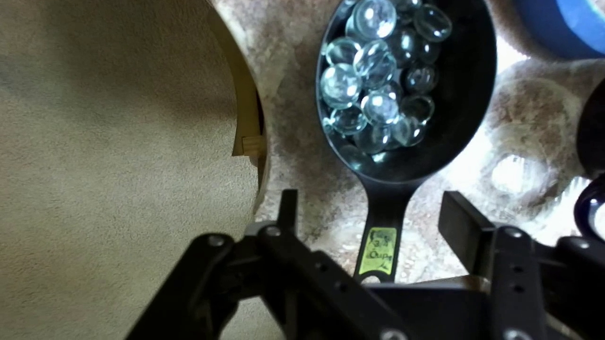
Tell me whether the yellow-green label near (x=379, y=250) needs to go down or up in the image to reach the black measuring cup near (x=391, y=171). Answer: Up.
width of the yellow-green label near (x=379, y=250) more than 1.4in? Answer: No.
